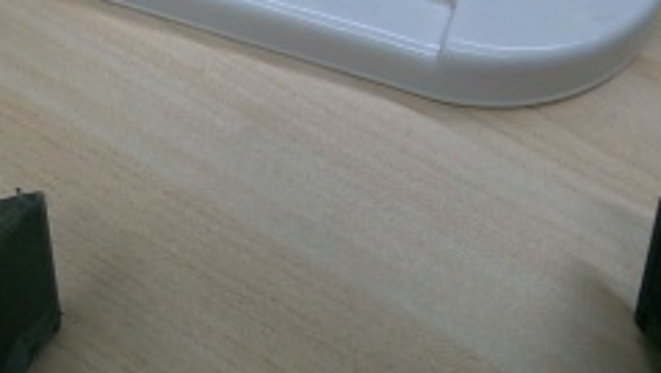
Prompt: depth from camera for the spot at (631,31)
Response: Approximately 11.2 cm.

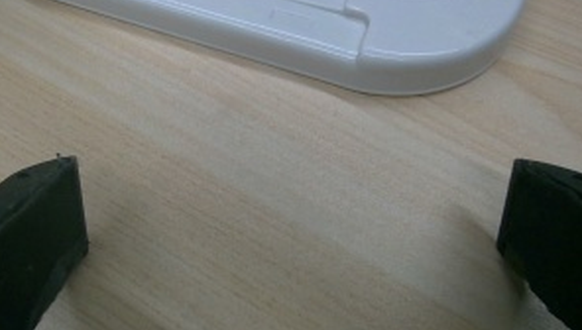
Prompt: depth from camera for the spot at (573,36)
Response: Approximately 13.0 cm.

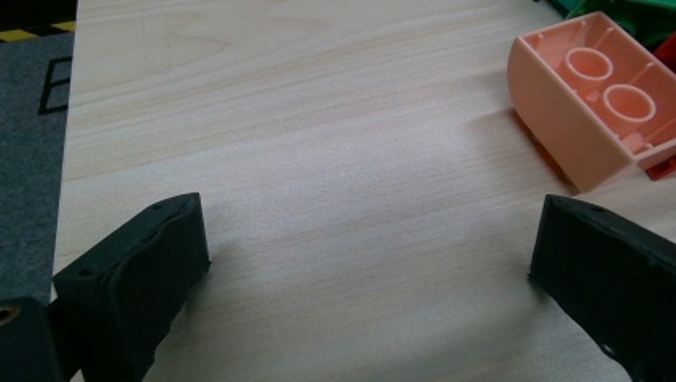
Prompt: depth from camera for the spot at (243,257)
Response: Approximately 9.9 cm.

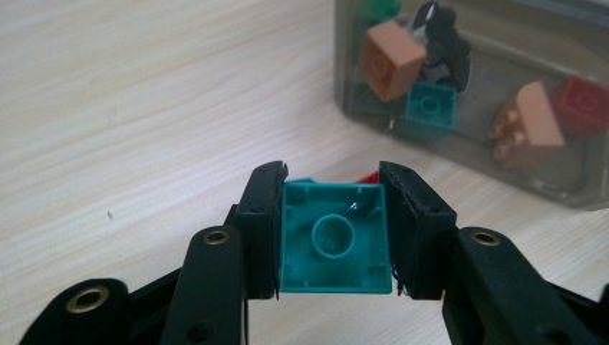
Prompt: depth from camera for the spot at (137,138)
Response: Approximately 22.7 cm.

